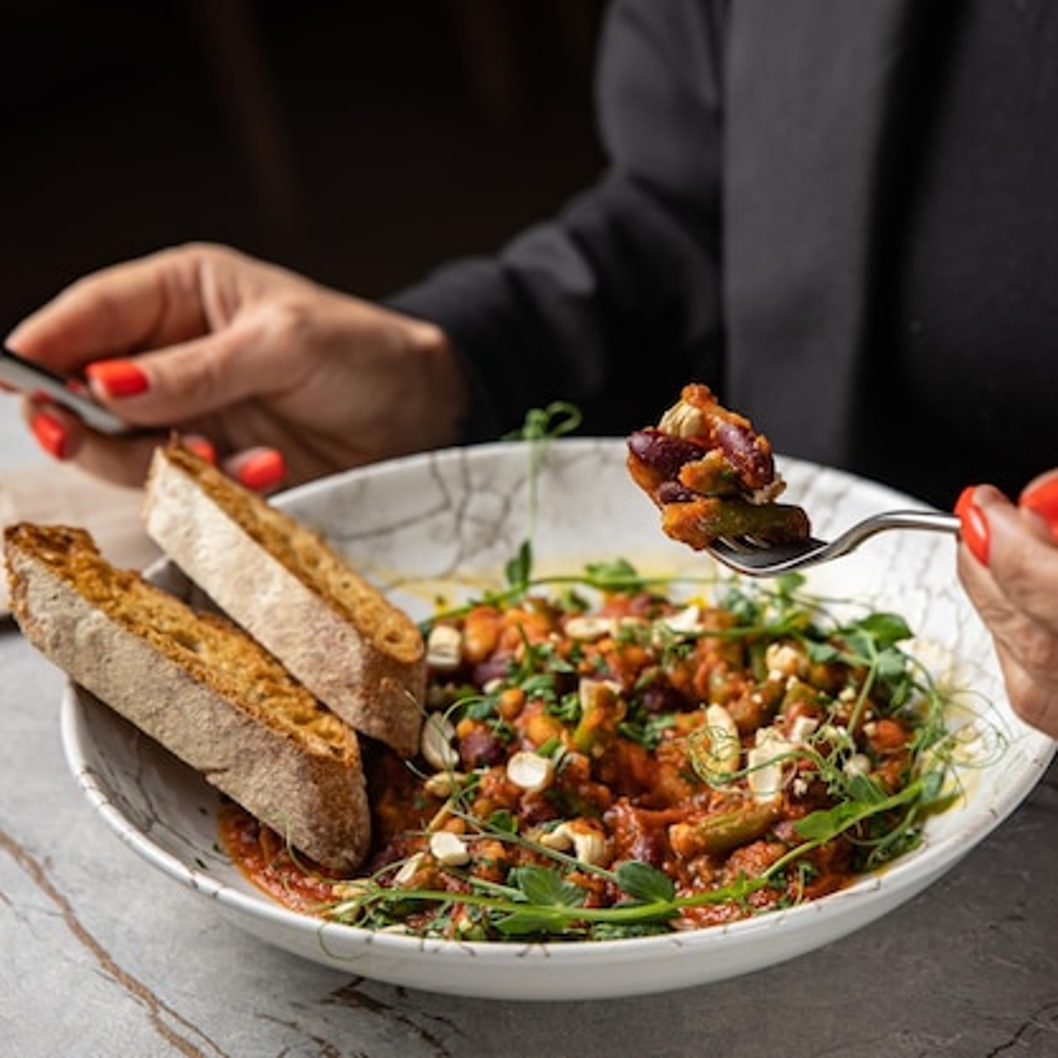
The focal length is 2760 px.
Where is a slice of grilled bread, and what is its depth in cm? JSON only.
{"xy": [194, 688], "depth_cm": 67.5}
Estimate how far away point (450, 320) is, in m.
0.930
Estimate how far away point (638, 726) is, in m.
0.709
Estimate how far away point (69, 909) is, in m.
0.691
